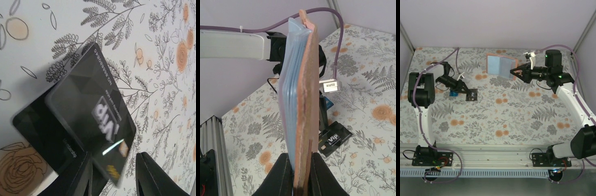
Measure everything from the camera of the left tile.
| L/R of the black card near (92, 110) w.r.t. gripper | left |
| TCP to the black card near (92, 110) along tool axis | 21 mm |
